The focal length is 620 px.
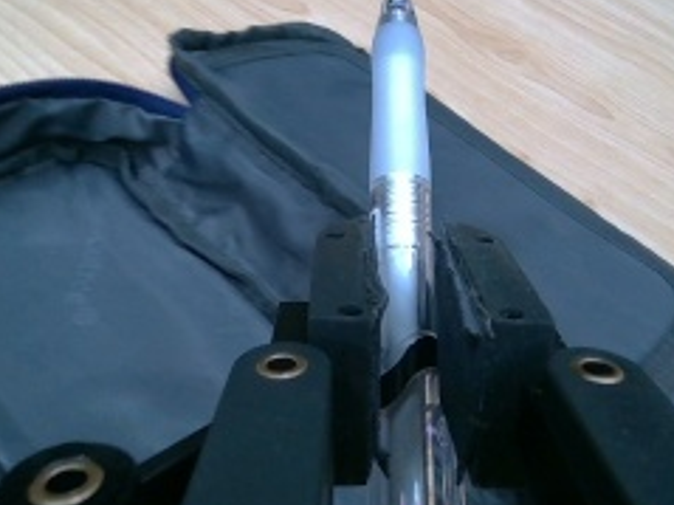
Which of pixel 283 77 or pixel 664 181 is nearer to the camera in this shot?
pixel 283 77

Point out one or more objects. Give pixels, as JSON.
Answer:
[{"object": "silver pen", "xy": [399, 153]}]

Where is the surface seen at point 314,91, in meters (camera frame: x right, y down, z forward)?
(-0.009, -0.062, 0.237)

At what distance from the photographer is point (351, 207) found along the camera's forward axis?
181 millimetres

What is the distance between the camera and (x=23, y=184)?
0.695ft

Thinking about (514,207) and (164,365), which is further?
(514,207)

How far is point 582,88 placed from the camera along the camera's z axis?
29.3 centimetres

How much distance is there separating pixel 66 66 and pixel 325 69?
4.37 inches

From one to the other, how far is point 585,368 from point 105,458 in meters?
0.06

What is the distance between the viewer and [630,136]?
27.6 centimetres

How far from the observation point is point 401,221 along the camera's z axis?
0.11 metres

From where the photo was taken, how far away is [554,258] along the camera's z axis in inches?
7.64

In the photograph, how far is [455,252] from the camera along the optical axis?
95mm

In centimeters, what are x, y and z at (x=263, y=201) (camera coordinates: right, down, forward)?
(-2.3, -1.6, 19.8)

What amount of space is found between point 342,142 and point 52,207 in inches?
3.96

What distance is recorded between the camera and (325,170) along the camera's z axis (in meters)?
0.19

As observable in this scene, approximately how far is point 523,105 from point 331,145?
0.380 ft

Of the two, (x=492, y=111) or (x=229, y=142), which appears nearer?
(x=229, y=142)
